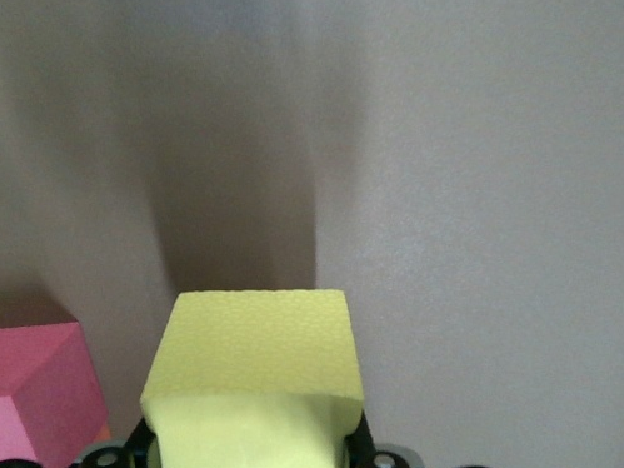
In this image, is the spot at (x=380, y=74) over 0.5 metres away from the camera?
nope
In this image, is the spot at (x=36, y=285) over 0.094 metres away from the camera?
yep
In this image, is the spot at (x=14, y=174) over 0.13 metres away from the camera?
yep
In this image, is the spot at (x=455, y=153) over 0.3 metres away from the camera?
nope
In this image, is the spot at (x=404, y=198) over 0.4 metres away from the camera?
nope
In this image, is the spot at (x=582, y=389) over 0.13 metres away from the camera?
yep
